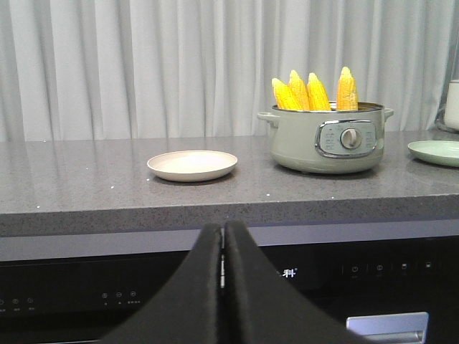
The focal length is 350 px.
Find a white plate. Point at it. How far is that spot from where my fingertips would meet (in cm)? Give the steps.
Where the fingertips would meet: at (222, 245), depth ≈ 12.0 cm
White plate: at (183, 165), depth ≈ 80.0 cm
Forward = object depth - fingertip depth = 80.0 - 12.0 = 68.0 cm
Right of the fingertips ≈ -8.6 cm
Down from the fingertips ≈ -1.1 cm
Straight-line distance = sqrt(forward^2 + right^2 + down^2) = sqrt(68.0^2 + (-8.6)^2 + (-1.1)^2) = 68.6 cm
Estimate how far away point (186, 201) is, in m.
0.606
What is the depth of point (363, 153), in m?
0.683
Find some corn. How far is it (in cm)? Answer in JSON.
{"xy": [348, 96], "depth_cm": 80.9}
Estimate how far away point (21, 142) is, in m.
1.149
